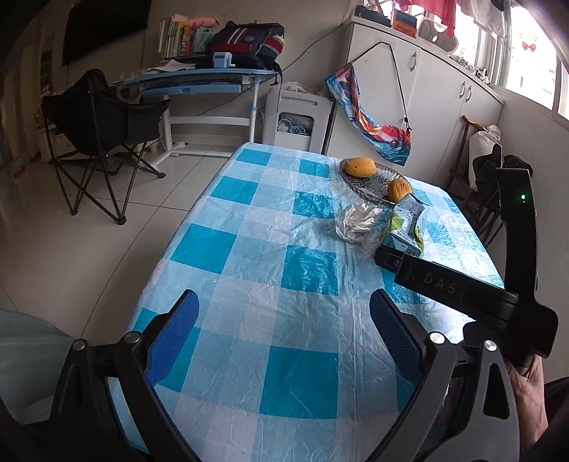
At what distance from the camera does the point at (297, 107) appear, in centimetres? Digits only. 102.4
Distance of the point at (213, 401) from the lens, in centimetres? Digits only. 10.7
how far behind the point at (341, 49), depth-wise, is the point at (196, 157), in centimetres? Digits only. 34.2
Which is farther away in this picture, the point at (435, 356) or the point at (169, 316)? point at (169, 316)
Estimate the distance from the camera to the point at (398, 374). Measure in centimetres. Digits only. 13.3
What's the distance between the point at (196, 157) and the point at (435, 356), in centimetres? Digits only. 145.8
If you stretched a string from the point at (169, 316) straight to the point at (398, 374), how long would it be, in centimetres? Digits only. 17.4
